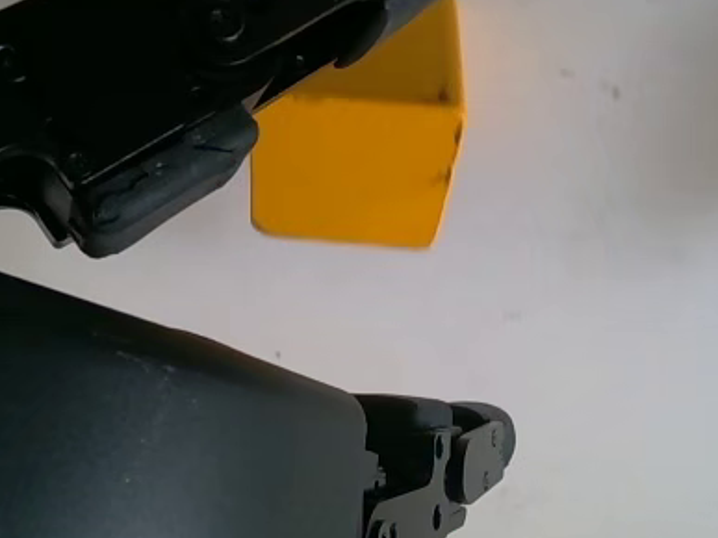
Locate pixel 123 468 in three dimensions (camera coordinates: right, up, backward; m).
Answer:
(-0.020, -0.017, -0.063)

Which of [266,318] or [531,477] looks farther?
[531,477]

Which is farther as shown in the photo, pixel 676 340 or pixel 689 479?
pixel 689 479

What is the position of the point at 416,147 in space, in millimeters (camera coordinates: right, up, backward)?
(13, 28, -165)

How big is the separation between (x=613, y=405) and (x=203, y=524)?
0.29m

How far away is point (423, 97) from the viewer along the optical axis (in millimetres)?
158

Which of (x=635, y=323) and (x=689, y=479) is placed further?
(x=689, y=479)

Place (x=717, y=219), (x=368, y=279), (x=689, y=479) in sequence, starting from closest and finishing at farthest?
(x=717, y=219), (x=368, y=279), (x=689, y=479)

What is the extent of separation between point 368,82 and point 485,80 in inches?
2.45

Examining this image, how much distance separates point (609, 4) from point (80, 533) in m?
0.18

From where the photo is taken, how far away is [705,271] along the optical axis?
26.3cm

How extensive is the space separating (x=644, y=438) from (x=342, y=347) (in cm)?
14.6

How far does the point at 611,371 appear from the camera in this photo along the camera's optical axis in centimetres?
31.2

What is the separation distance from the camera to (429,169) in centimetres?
17.0

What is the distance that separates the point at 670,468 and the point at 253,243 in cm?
23.4

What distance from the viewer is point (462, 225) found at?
0.838 ft

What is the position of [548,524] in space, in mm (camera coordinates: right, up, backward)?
(103, -139, -418)

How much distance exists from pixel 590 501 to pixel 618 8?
0.28 metres

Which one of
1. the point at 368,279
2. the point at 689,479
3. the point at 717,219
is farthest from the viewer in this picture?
the point at 689,479

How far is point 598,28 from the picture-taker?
0.20m

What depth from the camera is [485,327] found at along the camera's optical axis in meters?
0.30

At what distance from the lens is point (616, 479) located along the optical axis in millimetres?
377

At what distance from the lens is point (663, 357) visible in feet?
0.99
